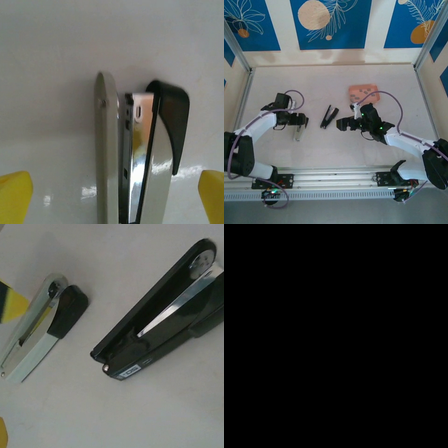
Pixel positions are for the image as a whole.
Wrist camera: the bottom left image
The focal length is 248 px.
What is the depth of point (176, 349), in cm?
22.5
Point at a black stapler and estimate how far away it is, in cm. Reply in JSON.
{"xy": [173, 313], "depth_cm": 21.2}
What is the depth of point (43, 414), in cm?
28.2
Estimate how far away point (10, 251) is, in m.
0.495
